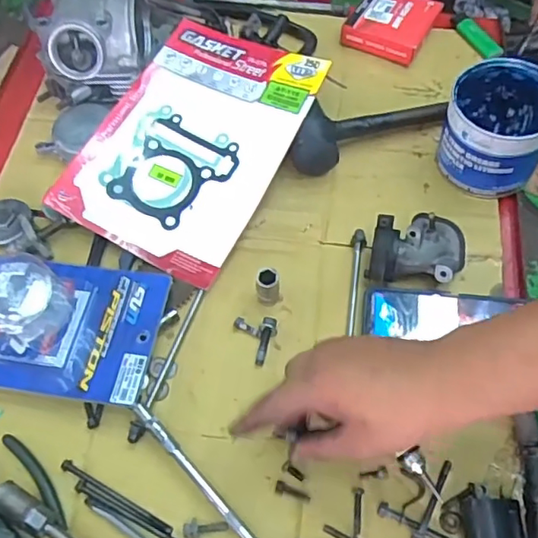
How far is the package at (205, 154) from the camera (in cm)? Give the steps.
Edge pixels: (244, 39), (126, 251)
Real size ≈ 25.2 cm
Size in the image = √((244 - 126)² + (251 - 39)²) = 243 px
Focal length ≈ 570 px
Distance = focal length · real size / size in the image = 570 · 25.2 / 243 = 59.1 cm
